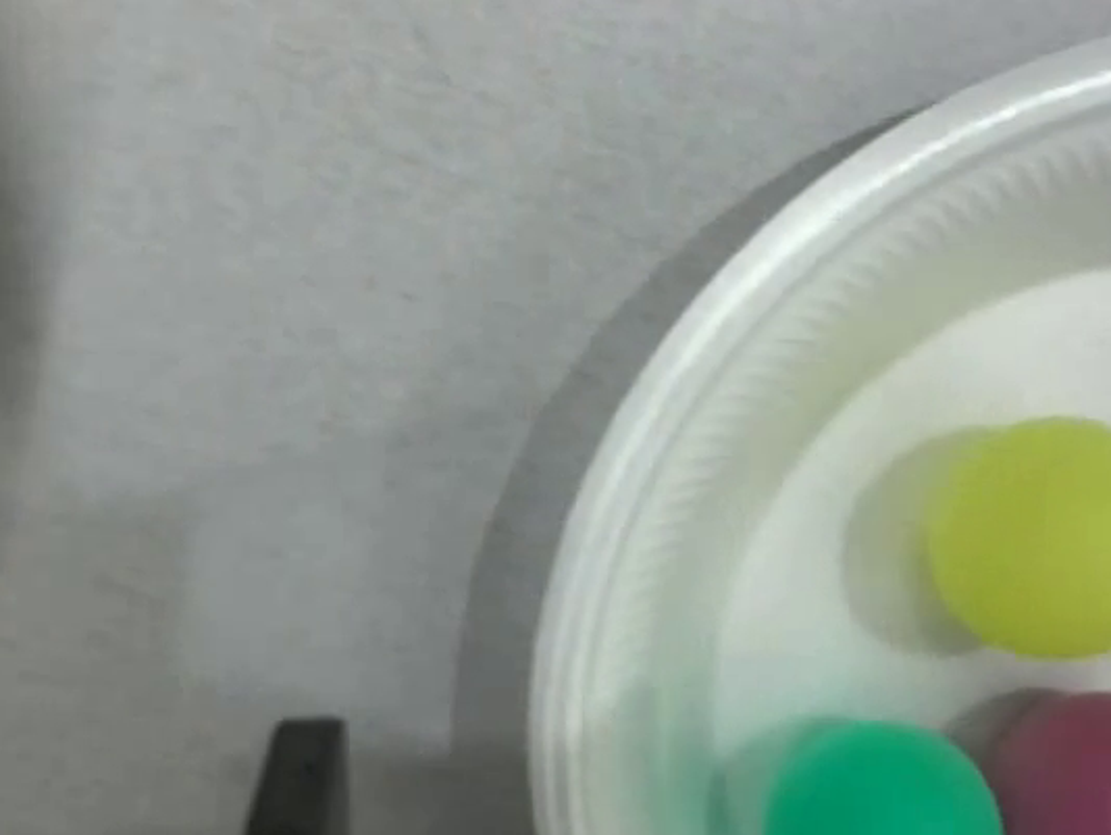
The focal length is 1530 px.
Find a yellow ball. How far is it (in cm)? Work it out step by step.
Position in the image: (1055, 504)
Opposite edges: (1057, 419), (1057, 659)
Span in pixels = 659 - 419 = 240 px
Physical span ≈ 3.9 cm
Depth = focal length × physical span / span in pixels = 1530 × 3.9 / 240 = 24.9 cm
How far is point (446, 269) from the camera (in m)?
0.259
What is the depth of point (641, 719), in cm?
26.6
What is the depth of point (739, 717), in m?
0.280
